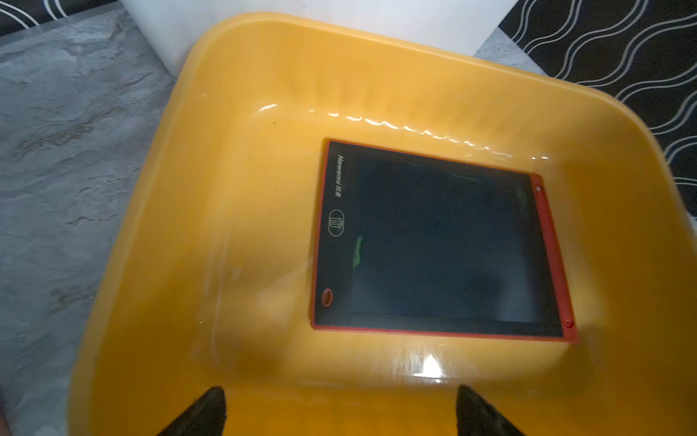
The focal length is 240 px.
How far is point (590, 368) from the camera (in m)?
0.194
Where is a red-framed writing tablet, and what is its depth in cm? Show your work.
Location: (437, 241)
Endpoints: (443, 334), (452, 160)
Size in the image = sqrt((452 - 443)**2 + (334 - 160)**2) = 174 px
Actual size ~ 12.6 cm
Distance = focal length * actual size / size in the image = 240 * 12.6 / 174 = 17.4 cm
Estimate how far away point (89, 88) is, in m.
0.172
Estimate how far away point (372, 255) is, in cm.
17.2
